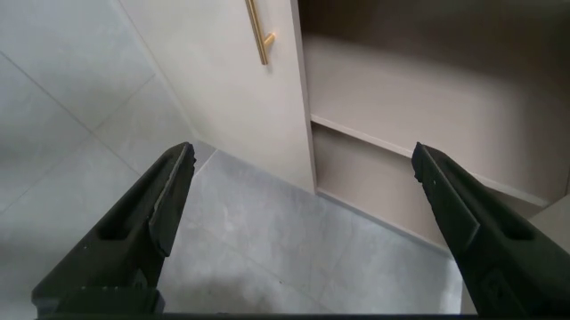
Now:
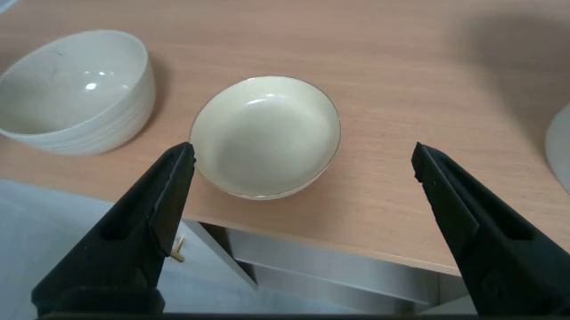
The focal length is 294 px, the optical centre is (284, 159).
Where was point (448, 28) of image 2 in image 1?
out of view
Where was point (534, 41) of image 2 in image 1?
out of view
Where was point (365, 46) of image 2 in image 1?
out of view
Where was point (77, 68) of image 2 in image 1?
out of view
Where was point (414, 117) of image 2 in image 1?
out of view
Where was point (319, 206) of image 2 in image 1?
out of view
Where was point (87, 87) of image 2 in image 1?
out of view
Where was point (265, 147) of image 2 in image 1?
out of view
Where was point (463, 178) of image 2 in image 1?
on the gripper
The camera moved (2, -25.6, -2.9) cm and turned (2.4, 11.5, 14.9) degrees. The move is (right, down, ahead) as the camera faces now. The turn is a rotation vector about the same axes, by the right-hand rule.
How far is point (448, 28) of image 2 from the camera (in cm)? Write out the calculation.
Match in image 1: out of view, so can't triangulate
Depth ≈ 37.2 cm
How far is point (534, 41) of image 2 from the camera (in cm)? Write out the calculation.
Match in image 1: out of view, so can't triangulate
Depth ≈ 34.3 cm
